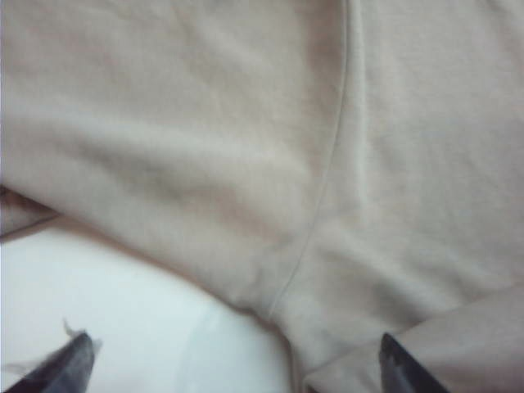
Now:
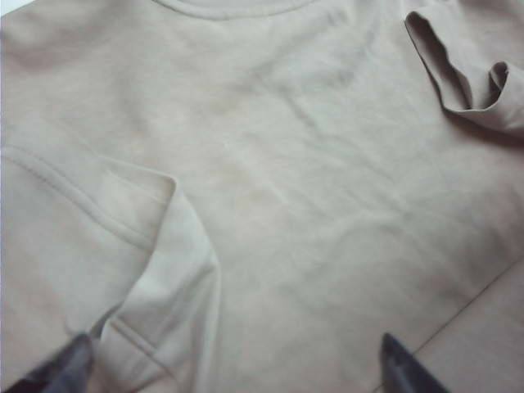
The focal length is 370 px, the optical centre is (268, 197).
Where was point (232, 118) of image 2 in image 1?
out of view
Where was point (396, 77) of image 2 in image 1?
out of view
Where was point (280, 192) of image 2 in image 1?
out of view
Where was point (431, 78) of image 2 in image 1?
out of view
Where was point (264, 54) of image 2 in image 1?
out of view
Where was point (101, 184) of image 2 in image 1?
out of view
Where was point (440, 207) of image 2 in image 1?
out of view
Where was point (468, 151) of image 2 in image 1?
out of view
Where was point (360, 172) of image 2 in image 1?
out of view
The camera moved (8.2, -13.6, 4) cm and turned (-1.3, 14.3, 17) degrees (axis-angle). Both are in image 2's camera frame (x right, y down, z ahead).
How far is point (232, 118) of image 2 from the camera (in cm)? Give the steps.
Match in image 1: out of view, so can't triangulate
Depth ≈ 20.7 cm
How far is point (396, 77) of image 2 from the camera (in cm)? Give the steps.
Match in image 1: out of view, so can't triangulate
Depth ≈ 26.0 cm
